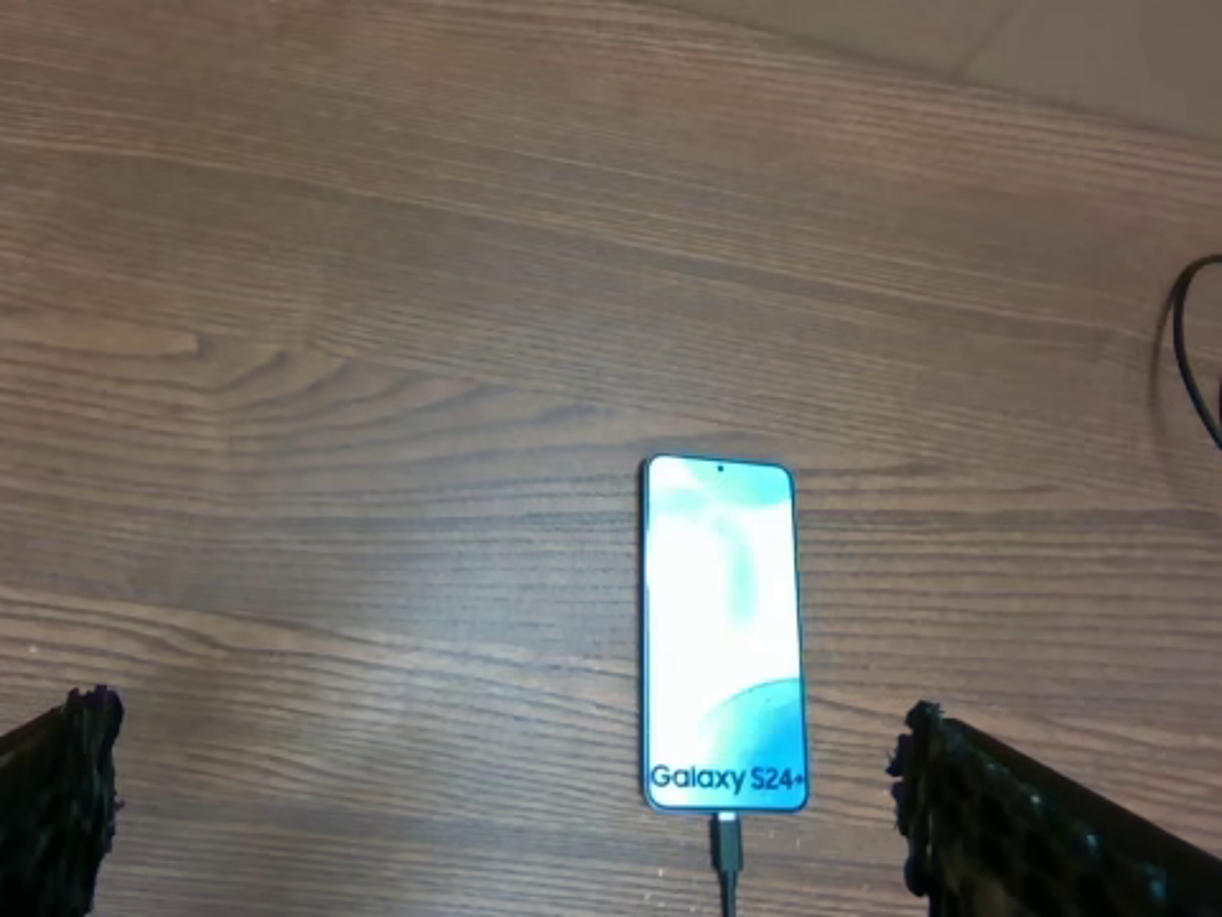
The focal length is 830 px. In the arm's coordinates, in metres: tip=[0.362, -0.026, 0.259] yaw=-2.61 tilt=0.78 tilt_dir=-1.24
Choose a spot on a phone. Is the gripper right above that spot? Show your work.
Phone: at (726, 699)
Going straight down, the gripper lands at: (387, 727)
Error right in the picture ≈ 0.148 m
Error up in the picture ≈ 0.013 m
Picture right, in the arm's axes = (cos(yaw), sin(yaw)) = (cos(-2.61), sin(-2.61)) = (-0.862, -0.507)
Picture up, in the arm's axes = (-sin(yaw), cos(yaw)) = (0.507, -0.862)
Move = error right × picture right + error up × picture up = 0.148 × (-0.862, -0.507) + 0.013 × (0.507, -0.862) = (-0.121, -0.086) m
Goal = tip + move = (0.362, -0.026) + (-0.121, -0.086) = (0.241, -0.112) m
Length of the move = √((-0.121)² + (-0.086)²) = 0.148 m
Lined up (within 0.02 m)? 0.148 ≥ 0.02, so no
